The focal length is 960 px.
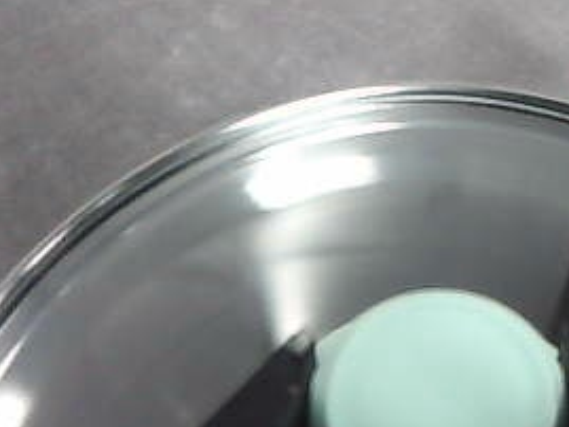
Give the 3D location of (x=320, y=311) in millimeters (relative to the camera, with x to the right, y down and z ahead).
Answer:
(7, 18, 175)

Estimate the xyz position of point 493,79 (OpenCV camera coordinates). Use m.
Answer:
(0.081, -0.052, 0.364)

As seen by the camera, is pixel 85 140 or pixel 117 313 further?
pixel 85 140

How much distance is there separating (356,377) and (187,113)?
0.271 meters

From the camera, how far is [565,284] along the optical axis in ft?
0.558

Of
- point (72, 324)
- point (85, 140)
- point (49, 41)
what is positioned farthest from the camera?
point (49, 41)

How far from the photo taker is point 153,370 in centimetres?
17.1

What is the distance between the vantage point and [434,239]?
0.177 meters

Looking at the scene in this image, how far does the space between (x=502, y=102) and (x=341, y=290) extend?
1.84 inches

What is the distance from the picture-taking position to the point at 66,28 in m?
0.398

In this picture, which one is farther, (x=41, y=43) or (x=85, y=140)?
(x=41, y=43)

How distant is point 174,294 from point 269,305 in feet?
0.054

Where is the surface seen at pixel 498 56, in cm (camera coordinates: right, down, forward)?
(8.4, -6.2, 37.1)

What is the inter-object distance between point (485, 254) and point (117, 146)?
21.6 cm

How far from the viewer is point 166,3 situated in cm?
40.1

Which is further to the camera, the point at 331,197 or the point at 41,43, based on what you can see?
the point at 41,43

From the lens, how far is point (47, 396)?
166 mm

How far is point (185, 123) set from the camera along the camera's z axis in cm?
36.7

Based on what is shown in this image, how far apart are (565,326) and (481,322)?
0.189 feet

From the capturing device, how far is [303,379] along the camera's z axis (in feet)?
0.361

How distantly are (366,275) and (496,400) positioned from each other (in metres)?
0.073

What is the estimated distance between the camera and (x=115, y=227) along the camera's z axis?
0.564 ft

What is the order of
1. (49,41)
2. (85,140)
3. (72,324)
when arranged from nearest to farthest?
1. (72,324)
2. (85,140)
3. (49,41)
